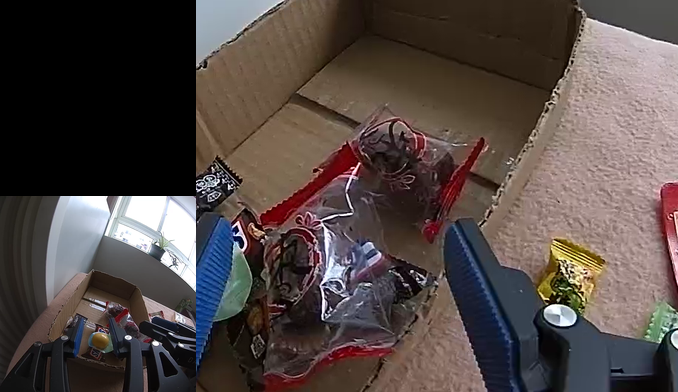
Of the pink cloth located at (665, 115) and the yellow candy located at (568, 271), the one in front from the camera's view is the yellow candy.
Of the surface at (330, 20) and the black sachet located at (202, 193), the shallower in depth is the black sachet located at (202, 193).
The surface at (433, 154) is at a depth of 20.5 centimeters.
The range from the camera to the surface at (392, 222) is 22.0 centimeters.
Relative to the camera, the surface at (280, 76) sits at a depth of 26.2 centimeters.
